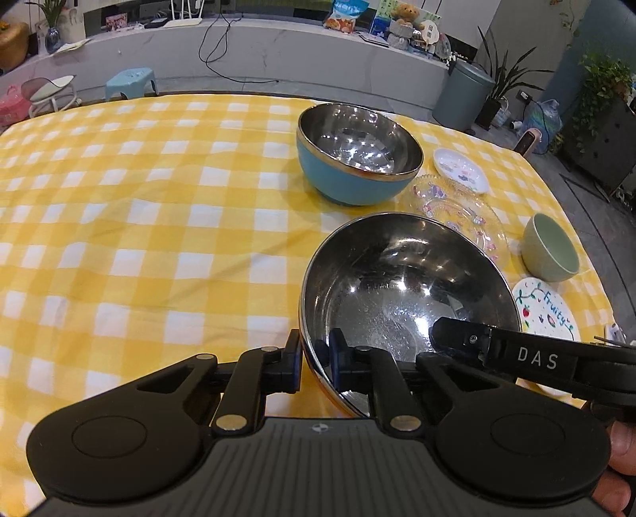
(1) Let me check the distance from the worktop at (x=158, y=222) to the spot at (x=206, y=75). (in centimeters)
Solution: About 145 cm.
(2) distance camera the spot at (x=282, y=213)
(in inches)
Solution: About 11 in.
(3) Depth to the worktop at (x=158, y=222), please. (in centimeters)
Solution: About 25 cm.
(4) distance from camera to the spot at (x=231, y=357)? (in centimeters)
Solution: About 20 cm.
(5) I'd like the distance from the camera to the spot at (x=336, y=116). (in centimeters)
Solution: About 29 cm.
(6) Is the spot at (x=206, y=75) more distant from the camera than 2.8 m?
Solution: Nope.
